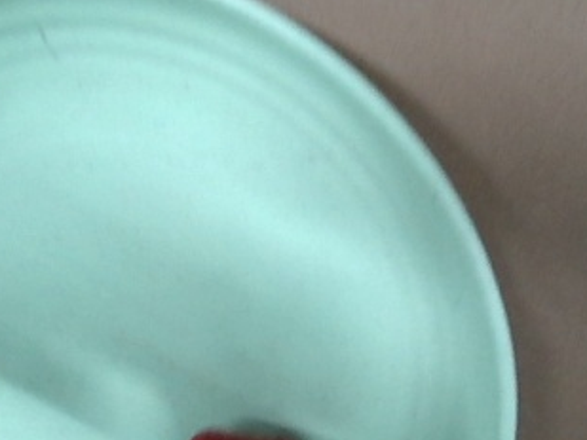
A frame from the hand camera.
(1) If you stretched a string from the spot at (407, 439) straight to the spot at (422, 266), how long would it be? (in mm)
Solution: 45 mm.
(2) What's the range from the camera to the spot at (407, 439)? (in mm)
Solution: 175 mm.
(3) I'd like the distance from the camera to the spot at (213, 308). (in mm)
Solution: 180 mm.
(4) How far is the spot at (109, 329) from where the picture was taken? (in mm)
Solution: 187 mm.
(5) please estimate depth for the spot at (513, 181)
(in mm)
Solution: 163 mm.
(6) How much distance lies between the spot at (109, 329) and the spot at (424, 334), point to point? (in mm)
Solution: 80 mm.
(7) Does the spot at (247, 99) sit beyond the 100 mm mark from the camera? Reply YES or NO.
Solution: YES.
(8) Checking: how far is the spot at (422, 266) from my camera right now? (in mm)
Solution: 161 mm.
